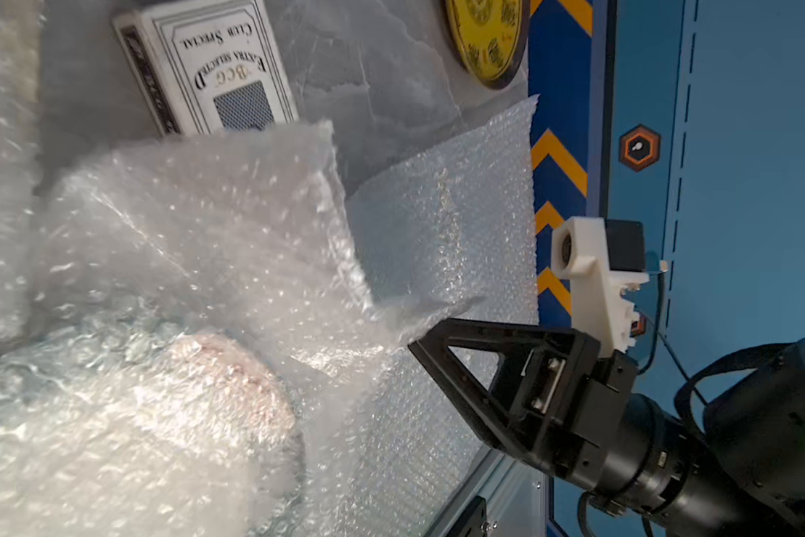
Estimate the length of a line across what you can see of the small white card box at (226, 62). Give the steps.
True size ≈ 6.4 cm
Endpoints: (142, 86), (279, 48)
Size in pixels = √((279 - 142)² + (86 - 48)²) = 142 px
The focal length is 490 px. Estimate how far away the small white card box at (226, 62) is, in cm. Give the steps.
Depth = focal length × true size / size in pixels = 490 × 6.4 / 142 = 22.1 cm
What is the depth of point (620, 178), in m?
0.56
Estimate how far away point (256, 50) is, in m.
0.23
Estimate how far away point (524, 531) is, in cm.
70.9
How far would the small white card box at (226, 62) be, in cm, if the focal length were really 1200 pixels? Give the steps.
Depth = focal length × true size / size in pixels = 1200 × 6.4 / 142 = 54.1 cm
